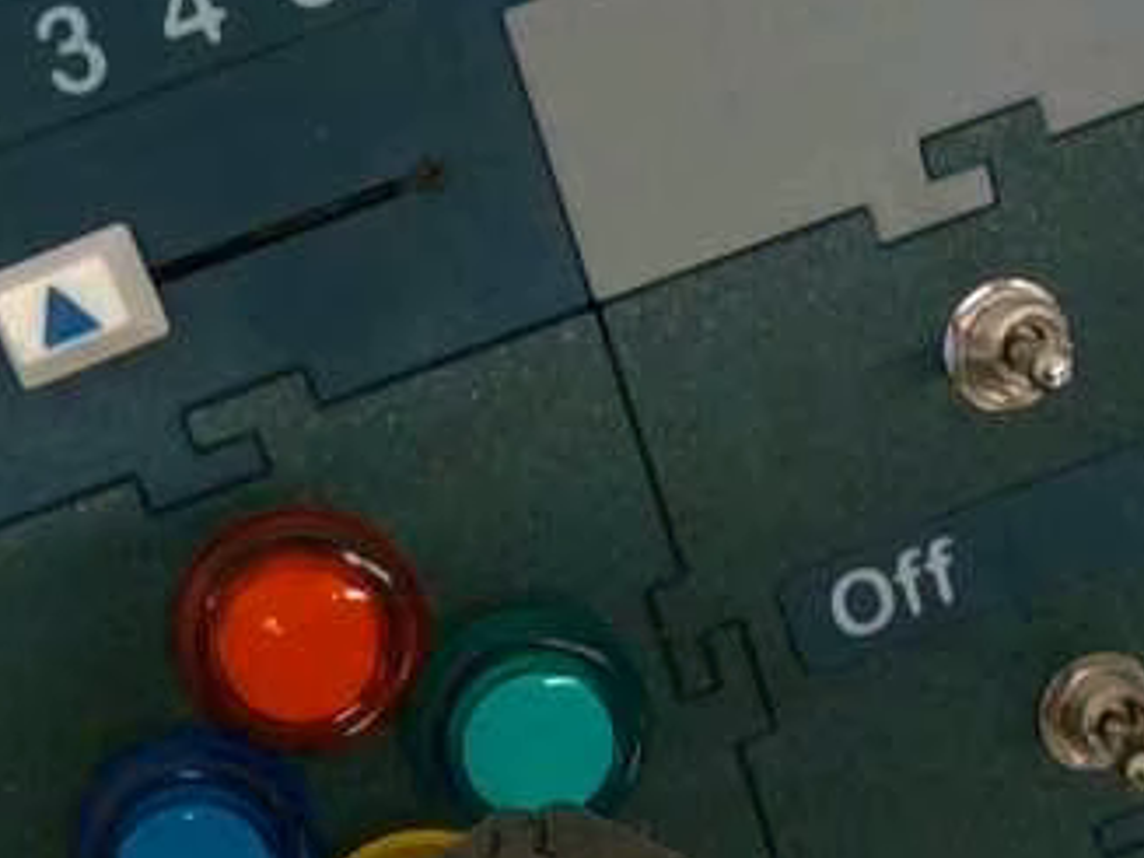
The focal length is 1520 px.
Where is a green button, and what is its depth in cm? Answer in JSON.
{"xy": [533, 719], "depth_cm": 19.5}
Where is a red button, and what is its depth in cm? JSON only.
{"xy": [295, 593], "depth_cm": 18.8}
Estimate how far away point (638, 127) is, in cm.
18.7
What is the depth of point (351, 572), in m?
0.189
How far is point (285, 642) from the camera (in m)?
0.189
